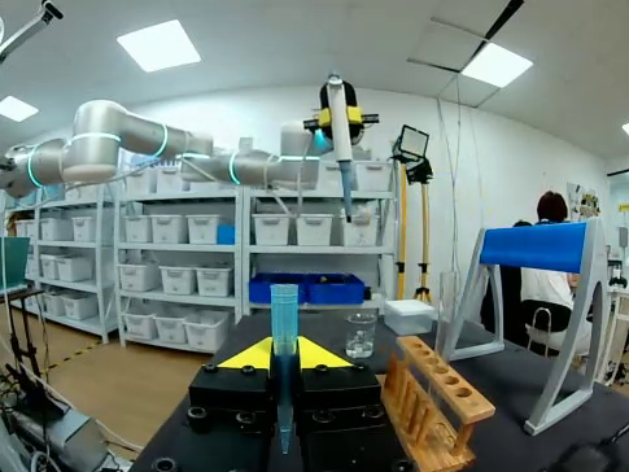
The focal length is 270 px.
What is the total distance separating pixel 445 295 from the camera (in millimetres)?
298

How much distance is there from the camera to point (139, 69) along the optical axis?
1886 mm

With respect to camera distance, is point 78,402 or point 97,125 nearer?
point 97,125

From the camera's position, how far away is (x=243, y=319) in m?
0.788

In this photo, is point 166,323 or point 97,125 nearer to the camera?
point 97,125

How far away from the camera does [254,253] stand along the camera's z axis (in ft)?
8.071

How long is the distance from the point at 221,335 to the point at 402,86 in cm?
298.1

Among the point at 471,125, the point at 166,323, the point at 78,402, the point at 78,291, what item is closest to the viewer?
the point at 78,402

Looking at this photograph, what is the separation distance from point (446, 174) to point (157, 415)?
319.6 centimetres

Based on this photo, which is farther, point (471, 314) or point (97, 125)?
point (471, 314)

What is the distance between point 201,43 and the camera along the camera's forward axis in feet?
5.728

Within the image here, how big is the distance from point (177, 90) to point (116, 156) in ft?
8.508

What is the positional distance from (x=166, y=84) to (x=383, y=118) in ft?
7.581

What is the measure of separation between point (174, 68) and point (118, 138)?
2.255 meters

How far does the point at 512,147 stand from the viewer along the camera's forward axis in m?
2.699

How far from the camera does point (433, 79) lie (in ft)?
7.517

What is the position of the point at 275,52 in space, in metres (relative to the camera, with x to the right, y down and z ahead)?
(-0.302, -1.629, 2.017)

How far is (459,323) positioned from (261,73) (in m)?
2.681

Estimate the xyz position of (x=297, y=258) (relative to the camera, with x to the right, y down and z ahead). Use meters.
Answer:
(-0.156, 0.210, 2.549)

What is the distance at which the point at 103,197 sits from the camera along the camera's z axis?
1937 mm

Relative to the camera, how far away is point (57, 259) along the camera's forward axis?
1.889m

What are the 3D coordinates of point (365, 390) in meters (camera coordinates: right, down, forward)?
(0.017, 0.049, 0.077)

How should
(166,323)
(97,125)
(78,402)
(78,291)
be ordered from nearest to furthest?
(97,125), (78,402), (166,323), (78,291)
